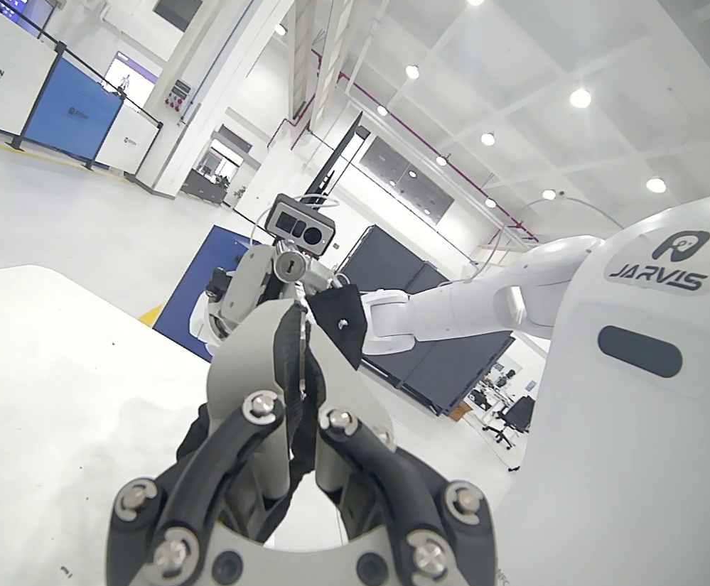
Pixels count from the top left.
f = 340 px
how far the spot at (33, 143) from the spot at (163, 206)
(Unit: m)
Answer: It comes to 1.774 metres.
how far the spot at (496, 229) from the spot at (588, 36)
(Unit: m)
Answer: It comes to 4.280 metres.
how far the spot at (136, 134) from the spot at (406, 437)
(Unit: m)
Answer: It comes to 5.297 metres.
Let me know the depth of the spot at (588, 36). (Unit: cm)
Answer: Estimated at 367.3 centimetres.
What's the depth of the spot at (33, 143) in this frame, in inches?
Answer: Estimated at 136.7 inches.
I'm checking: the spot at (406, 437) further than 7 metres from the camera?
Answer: nope
